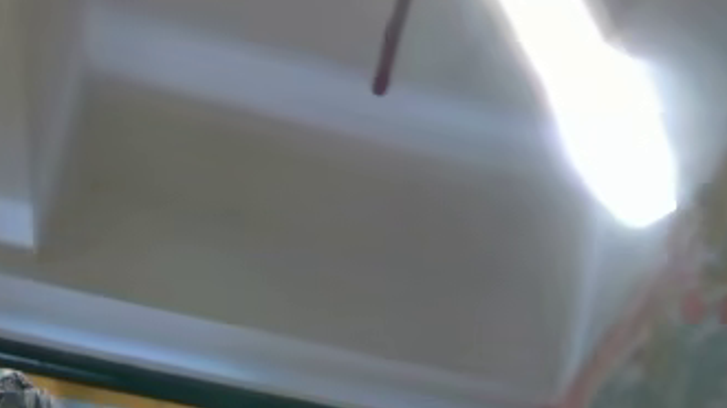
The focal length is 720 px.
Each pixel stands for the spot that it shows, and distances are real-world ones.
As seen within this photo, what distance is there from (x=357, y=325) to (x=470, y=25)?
4.031ft

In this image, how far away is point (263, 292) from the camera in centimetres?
270.3

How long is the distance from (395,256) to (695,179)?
1.056 metres

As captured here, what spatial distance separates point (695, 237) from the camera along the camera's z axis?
2093 millimetres

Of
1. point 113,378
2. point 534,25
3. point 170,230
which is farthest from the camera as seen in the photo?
point 113,378

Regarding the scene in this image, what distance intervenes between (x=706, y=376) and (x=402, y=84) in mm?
1204

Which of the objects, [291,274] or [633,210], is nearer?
[633,210]

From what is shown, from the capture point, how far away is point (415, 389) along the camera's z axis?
9.411 feet

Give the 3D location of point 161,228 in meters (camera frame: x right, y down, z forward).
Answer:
(-0.718, 0.083, 2.599)

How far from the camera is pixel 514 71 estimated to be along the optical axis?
221.5 cm

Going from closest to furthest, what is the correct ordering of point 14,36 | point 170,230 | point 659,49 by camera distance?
point 14,36 → point 659,49 → point 170,230

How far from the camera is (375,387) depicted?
2.863 metres

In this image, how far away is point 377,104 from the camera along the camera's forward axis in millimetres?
2326

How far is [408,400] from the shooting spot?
2889mm

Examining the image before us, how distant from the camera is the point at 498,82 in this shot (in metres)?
2.241

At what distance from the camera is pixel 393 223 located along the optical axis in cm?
257.8

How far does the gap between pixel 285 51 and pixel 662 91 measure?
1.169 metres

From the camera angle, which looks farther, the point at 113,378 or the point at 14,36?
the point at 113,378

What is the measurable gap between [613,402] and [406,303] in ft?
2.633

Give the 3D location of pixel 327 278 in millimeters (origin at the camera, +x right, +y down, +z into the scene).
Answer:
(-131, 273, 2688)

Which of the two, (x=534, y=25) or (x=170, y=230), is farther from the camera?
(x=170, y=230)

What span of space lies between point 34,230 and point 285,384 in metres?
1.089

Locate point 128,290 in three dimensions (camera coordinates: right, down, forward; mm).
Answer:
(-860, 312, 2688)
